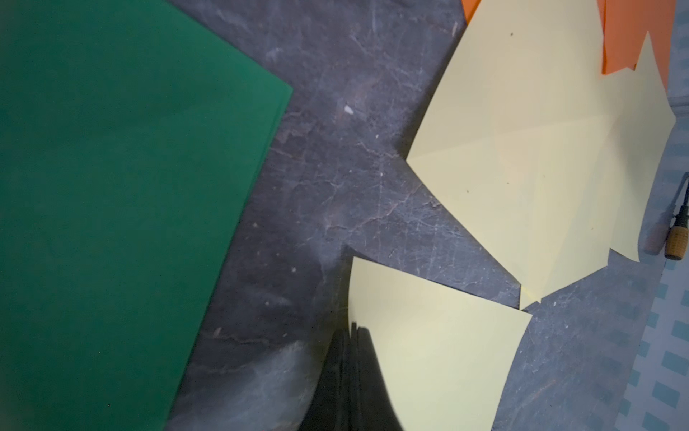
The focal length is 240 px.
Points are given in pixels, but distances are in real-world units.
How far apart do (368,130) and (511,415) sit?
271mm

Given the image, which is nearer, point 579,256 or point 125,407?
point 125,407

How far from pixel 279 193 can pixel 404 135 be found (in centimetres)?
6.1

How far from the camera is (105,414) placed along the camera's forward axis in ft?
0.233

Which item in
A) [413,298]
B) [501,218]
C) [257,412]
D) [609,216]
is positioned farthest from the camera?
[609,216]

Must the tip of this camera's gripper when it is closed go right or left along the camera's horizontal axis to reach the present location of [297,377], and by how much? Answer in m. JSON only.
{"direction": "left", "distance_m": 0.022}

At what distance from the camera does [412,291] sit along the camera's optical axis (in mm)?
128

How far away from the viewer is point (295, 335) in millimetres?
99

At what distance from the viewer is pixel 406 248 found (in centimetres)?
12.2

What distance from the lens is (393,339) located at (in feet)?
0.416

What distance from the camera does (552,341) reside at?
236 mm

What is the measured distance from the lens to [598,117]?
207 millimetres

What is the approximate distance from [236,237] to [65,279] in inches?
1.63

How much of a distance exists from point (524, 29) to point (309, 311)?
0.185 m

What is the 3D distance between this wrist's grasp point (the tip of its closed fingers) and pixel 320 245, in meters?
0.038

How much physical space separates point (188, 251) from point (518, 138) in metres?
0.185

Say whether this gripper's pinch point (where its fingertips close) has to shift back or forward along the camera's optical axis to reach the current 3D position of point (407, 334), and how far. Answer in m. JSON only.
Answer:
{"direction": "forward", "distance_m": 0.036}

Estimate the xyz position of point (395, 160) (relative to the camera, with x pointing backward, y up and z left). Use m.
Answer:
(-0.110, 0.021, -0.022)

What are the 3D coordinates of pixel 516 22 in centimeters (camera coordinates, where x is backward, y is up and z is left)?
(-13.5, 9.8, -9.5)

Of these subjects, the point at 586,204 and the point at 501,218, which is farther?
the point at 586,204

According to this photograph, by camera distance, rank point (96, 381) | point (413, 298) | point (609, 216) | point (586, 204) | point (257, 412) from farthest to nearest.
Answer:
point (609, 216)
point (586, 204)
point (413, 298)
point (257, 412)
point (96, 381)

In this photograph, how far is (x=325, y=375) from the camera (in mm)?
70

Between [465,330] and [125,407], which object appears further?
[465,330]

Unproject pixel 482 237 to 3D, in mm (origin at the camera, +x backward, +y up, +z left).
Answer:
(-151, -17, -85)

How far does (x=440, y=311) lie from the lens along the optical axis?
0.142 m

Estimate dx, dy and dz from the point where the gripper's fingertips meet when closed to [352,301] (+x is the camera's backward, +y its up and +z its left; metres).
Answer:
(-0.015, 0.011, -0.002)

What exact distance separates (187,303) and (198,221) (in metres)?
0.026
